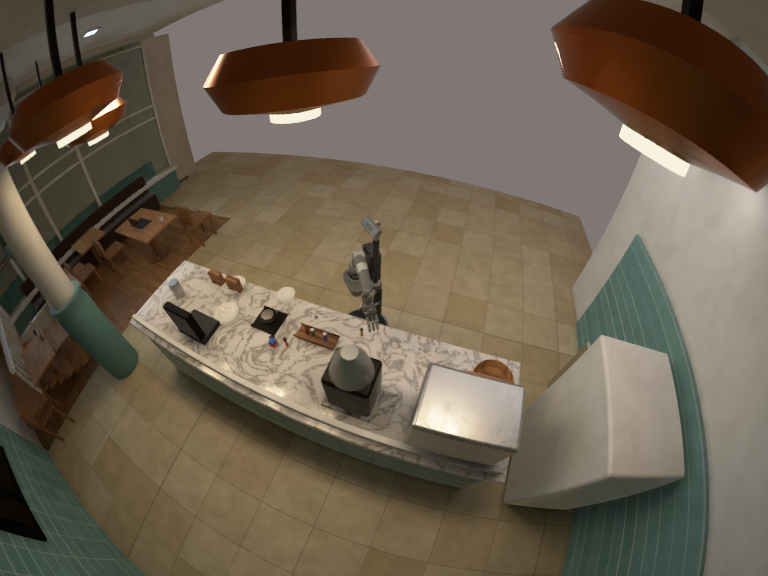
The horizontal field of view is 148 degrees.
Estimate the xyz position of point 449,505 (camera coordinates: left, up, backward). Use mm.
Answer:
(-617, -2049, -2227)

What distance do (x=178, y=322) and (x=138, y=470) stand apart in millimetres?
2034

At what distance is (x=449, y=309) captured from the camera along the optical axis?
3.876 m

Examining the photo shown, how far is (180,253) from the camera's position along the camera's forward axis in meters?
4.491

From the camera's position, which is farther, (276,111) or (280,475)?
(280,475)

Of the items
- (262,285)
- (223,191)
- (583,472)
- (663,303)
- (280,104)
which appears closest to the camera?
(280,104)

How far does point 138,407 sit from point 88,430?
1.021 metres

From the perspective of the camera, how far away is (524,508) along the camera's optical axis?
7.012ft

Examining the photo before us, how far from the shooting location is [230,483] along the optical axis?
222.3 cm

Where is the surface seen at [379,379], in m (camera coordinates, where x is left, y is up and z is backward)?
(0.029, -0.591, -1.855)

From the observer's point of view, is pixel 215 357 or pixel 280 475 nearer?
pixel 215 357

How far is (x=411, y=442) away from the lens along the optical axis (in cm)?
166.1

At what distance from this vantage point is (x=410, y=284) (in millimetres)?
4163

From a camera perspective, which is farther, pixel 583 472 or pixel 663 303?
pixel 663 303

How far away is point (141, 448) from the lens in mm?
2247

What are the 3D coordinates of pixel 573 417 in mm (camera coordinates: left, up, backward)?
(-1366, -933, -1694)

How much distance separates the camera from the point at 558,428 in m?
1.847

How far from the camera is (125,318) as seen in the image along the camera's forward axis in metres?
3.439

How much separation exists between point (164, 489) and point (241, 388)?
6.047ft

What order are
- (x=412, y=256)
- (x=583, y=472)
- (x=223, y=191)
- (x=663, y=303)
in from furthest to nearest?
(x=223, y=191) → (x=412, y=256) → (x=663, y=303) → (x=583, y=472)

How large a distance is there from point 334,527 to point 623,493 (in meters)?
2.420

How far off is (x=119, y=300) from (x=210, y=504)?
149.51 inches

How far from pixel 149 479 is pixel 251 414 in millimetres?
1546
